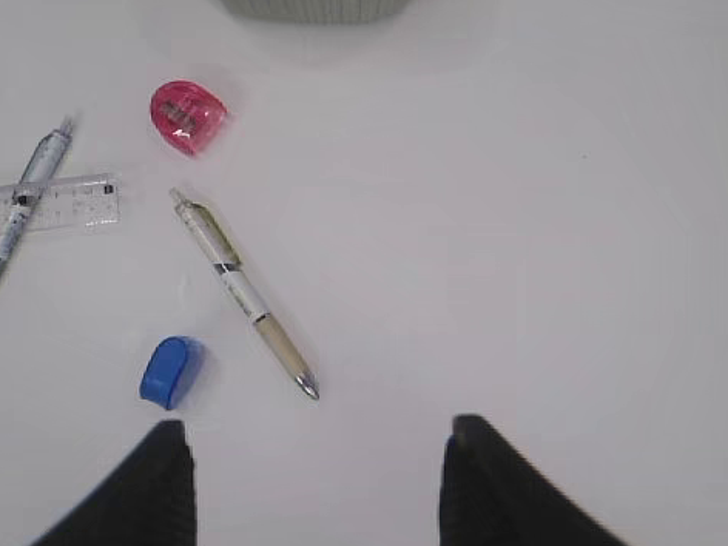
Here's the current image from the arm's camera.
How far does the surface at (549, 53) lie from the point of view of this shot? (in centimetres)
46.0 cm
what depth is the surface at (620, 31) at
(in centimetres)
46.2 cm
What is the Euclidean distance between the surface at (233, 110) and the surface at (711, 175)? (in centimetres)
27.8 cm
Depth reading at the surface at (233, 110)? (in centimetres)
45.6 cm
